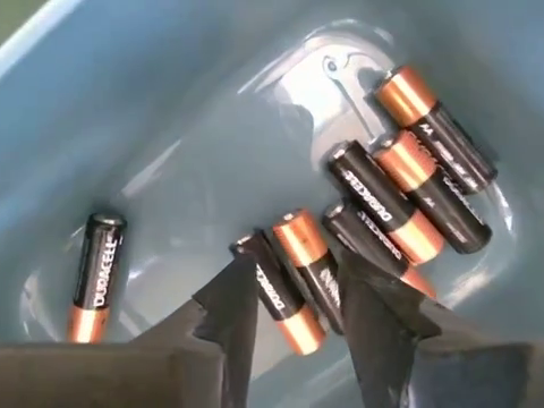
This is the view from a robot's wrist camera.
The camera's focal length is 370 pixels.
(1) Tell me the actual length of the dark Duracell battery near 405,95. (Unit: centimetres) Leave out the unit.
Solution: 5
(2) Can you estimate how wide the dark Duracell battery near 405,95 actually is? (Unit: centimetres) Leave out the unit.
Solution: 1
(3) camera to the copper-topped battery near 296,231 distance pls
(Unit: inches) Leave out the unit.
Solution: 5
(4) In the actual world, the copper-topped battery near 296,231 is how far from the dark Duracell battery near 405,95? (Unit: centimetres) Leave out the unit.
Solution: 5
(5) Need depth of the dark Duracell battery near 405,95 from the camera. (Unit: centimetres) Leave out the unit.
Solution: 11
